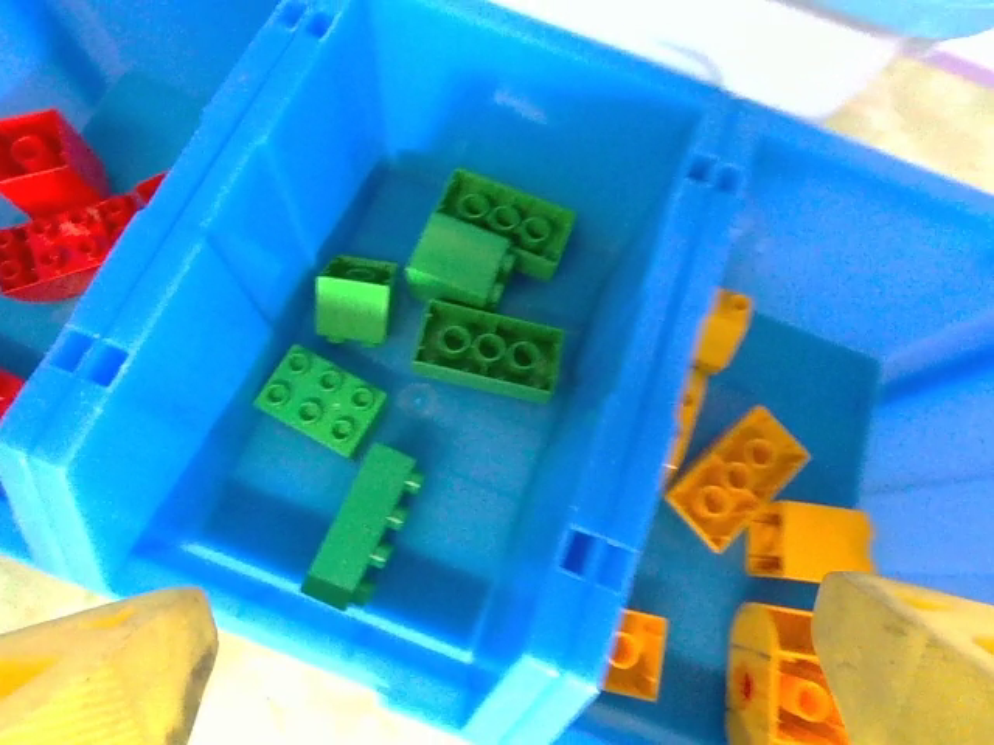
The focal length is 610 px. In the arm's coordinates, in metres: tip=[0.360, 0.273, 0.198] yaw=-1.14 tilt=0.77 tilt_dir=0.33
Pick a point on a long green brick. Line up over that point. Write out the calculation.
Long green brick: at (353, 551)
Spot straight below the gripper: (474, 591)
Offset right in the image ≈ -0.048 m
Offset up in the image ≈ 0.017 m
Image right, in the arm's axes = (cos(yaw), sin(yaw)) = (cos(-1.14), sin(-1.14)) = (0.418, -0.909)
Image up, in the arm's axes = (-sin(yaw), cos(yaw)) = (0.909, 0.418)
Move = offset right × image right + offset up × image up = -0.048 × (0.418, -0.909) + 0.017 × (0.909, 0.418) = (-0.005, 0.051) m
New position = tip + move = (0.360, 0.273) + (-0.005, 0.051) = (0.355, 0.324) m
Length of the move = √((-0.005)² + 0.051²) = 0.051 m
Lined up before moving (within 0.02 m)? 0.051 ≥ 0.02, so no
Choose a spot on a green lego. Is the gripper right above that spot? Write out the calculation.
Green lego: at (491, 353)
Spot straight below the gripper: (474, 591)
Offset right in the image ≈ 0.008 m
Offset up in the image ≈ 0.103 m
Image right, in the arm's axes = (cos(yaw), sin(yaw)) = (cos(-1.14), sin(-1.14)) = (0.418, -0.909)
Image up, in the arm's axes = (-sin(yaw), cos(yaw)) = (0.909, 0.418)
Move = offset right × image right + offset up × image up = 0.008 × (0.418, -0.909) + 0.103 × (0.909, 0.418) = (0.097, 0.036) m
New position = tip + move = (0.360, 0.273) + (0.097, 0.036) = (0.457, 0.309) m
Length of the move = √(0.097² + 0.036²) = 0.103 m
Lined up (within 0.02 m)? 0.103 ≥ 0.02, so no
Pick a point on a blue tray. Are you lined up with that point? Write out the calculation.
Blue tray: at (699, 190)
Spot straight below the gripper: (474, 591)
Offset right in the image ≈ 0.073 m
Offset up in the image ≈ 0.128 m
Image right, in the arm's axes = (cos(yaw), sin(yaw)) = (cos(-1.14), sin(-1.14)) = (0.418, -0.909)
Image up, in the arm's axes = (-sin(yaw), cos(yaw)) = (0.909, 0.418)
Move = offset right × image right + offset up × image up = 0.073 × (0.418, -0.909) + 0.128 × (0.909, 0.418) = (0.147, -0.013) m
New position = tip + move = (0.360, 0.273) + (0.147, -0.013) = (0.507, 0.260) m
Length of the move = √(0.147² + (-0.013)²) = 0.148 m
Lined up (within 0.02 m)? 0.148 ≥ 0.02, so no
